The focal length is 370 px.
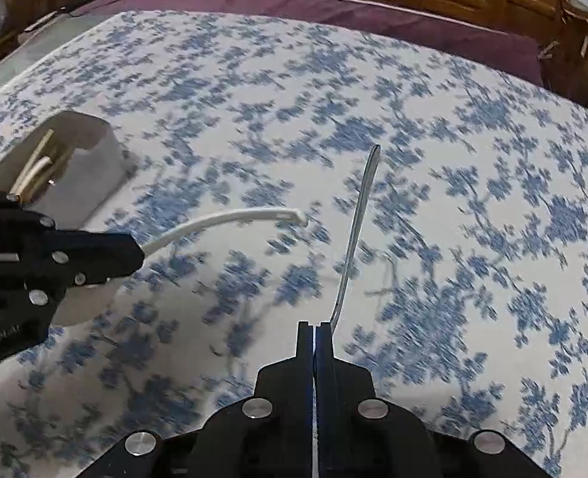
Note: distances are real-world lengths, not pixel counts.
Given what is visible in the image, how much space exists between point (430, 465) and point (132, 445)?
0.061 m

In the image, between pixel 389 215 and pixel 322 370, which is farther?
pixel 389 215

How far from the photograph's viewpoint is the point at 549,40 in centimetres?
78.5

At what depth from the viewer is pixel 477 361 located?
21.5 cm

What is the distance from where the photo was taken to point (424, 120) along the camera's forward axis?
377 mm

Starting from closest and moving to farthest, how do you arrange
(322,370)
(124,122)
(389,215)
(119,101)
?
(322,370)
(389,215)
(124,122)
(119,101)

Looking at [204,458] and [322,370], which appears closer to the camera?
[204,458]

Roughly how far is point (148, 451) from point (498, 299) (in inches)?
9.95

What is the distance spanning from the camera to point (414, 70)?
45.2 centimetres

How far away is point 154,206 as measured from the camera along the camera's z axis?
1.018 ft

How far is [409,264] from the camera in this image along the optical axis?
0.868ft

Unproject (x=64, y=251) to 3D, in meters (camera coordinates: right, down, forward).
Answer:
(-0.098, 0.005, 0.136)

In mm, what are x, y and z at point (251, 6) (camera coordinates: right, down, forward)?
(-137, -696, 957)

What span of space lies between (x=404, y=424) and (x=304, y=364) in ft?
0.124

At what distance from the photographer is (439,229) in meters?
0.283

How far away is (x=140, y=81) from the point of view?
1.513 ft

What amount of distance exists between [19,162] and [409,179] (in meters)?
0.399
